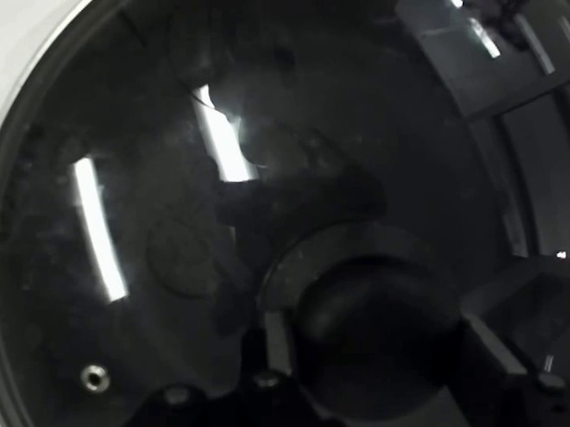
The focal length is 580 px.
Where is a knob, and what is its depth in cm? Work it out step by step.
Location: (380, 339)
Opposite edges: (375, 258), (375, 421)
Size in pixels = 421 - 258 = 163 px
Real size ≈ 4.5 cm
Distance from the camera = focal length * real size / size in pixels = 580 * 4.5 / 163 = 16.0 cm
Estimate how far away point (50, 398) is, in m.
0.22
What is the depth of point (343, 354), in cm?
15.6
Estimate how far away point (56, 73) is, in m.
0.20
